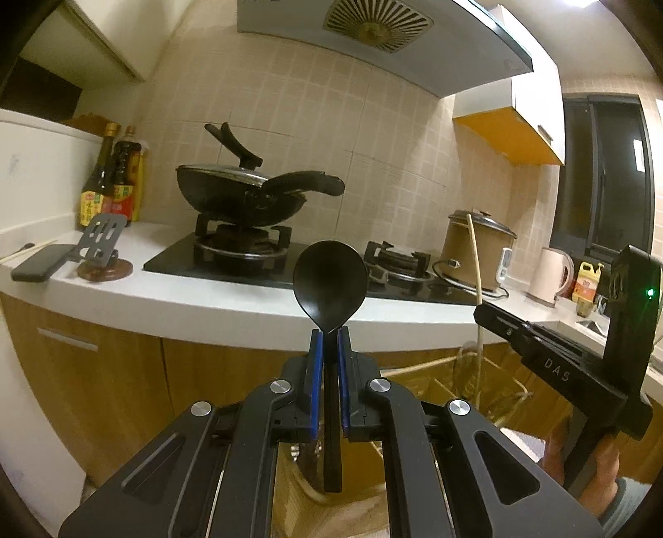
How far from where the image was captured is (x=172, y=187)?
2.253ft

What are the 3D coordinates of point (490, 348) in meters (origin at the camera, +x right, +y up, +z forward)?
(0.364, -0.167, 0.484)

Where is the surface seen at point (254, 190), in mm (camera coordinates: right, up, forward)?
(-131, 145, 406)

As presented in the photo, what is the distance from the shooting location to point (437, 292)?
54.1 centimetres

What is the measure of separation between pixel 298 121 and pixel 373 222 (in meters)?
0.460

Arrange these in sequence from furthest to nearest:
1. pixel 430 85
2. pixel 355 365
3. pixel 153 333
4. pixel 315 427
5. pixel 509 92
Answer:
pixel 430 85
pixel 509 92
pixel 153 333
pixel 355 365
pixel 315 427

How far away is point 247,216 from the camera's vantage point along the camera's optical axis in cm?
46.1

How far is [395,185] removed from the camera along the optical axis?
0.920 metres

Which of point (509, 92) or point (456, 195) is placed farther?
point (456, 195)

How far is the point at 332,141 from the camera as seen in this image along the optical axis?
0.803 metres

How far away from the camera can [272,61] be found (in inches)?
25.29

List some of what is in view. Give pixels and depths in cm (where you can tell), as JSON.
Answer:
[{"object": "kettle", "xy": [551, 275]}, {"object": "phone stand", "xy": [104, 248]}, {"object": "lidded wok", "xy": [240, 195], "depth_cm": 41.5}, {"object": "black spoon", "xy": [330, 282], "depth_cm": 12.9}, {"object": "chopstick", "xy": [477, 265]}, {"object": "beige slotted utensil basket", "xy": [439, 385], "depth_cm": 18.4}]

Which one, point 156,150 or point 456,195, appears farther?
point 456,195

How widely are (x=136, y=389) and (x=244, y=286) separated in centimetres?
23.9

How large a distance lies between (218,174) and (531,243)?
1397mm

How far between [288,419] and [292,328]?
23.0 cm

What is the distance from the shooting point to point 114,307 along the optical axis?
0.726 ft

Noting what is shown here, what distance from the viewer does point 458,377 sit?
0.646 feet
